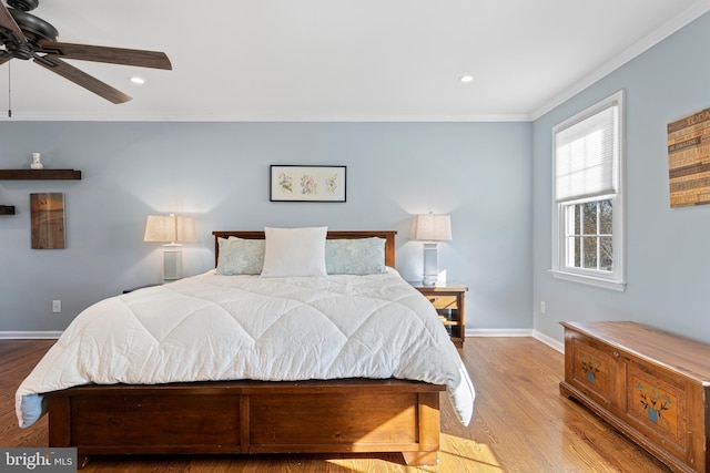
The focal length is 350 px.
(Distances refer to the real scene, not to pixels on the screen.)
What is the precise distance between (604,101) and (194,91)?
3450mm

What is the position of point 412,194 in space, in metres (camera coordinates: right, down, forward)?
(0.63, -0.46, 3.85)

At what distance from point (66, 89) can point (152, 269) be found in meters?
1.85

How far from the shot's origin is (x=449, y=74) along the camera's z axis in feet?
9.34

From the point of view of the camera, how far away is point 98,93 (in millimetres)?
2303

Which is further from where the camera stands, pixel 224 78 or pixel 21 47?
pixel 224 78

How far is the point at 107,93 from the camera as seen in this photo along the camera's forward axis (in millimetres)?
2291

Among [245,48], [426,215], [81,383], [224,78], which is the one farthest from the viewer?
[426,215]

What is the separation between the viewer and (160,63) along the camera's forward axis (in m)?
1.87

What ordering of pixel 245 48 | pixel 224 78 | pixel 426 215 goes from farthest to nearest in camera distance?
1. pixel 426 215
2. pixel 224 78
3. pixel 245 48

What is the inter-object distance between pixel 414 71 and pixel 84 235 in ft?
12.4

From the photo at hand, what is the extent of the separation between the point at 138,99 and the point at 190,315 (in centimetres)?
266

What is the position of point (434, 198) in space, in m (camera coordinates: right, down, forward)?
(0.88, -0.42, 3.86)

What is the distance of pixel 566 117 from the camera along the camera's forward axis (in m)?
3.24

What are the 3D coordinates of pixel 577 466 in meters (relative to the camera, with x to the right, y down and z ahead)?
(1.08, 1.12, 1.69)

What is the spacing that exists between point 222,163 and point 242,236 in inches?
33.3

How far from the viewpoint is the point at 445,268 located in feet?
12.6

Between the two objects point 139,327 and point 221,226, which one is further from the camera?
point 221,226

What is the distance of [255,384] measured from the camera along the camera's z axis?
5.42ft

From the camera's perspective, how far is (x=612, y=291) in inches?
106

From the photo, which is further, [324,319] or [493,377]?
[493,377]

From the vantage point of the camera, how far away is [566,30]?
223cm

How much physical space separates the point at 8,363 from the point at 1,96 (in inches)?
96.6
